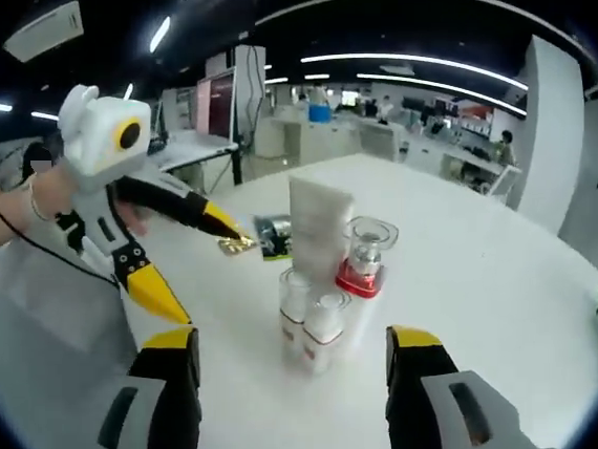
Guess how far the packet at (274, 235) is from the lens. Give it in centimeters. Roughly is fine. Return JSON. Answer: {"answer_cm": 44}
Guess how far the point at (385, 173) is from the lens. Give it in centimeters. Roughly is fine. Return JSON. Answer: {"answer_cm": 87}
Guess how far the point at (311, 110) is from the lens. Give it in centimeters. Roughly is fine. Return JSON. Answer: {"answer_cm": 288}
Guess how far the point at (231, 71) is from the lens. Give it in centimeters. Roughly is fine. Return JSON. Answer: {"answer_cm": 51}
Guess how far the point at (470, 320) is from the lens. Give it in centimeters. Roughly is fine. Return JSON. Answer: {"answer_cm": 25}
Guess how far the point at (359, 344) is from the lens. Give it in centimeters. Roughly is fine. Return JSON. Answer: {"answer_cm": 24}
